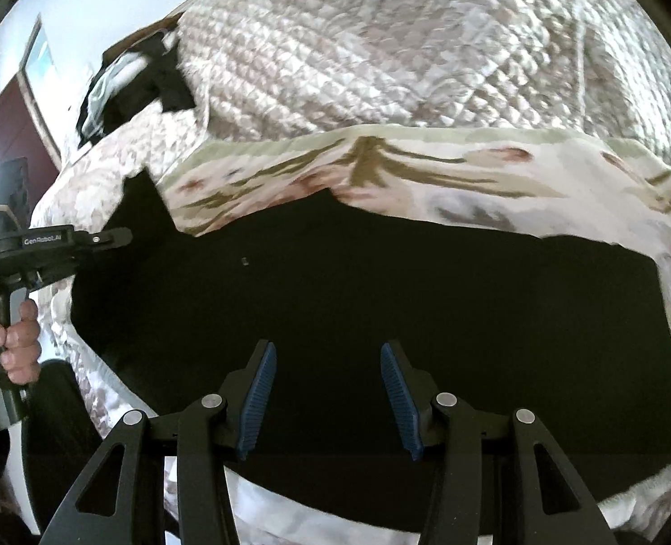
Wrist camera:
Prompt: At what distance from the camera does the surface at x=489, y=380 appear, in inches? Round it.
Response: About 5in.

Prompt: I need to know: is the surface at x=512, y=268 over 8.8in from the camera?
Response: No.

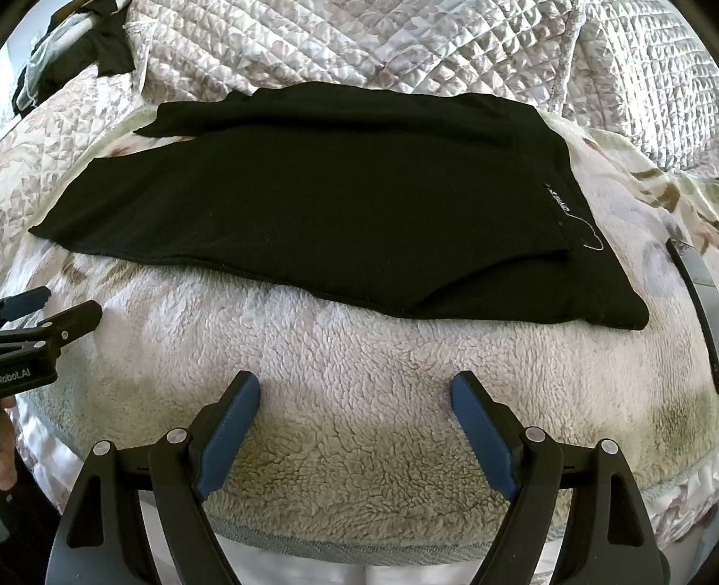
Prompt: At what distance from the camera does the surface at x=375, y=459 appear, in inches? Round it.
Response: About 4in.

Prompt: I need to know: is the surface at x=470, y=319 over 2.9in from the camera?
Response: Yes.

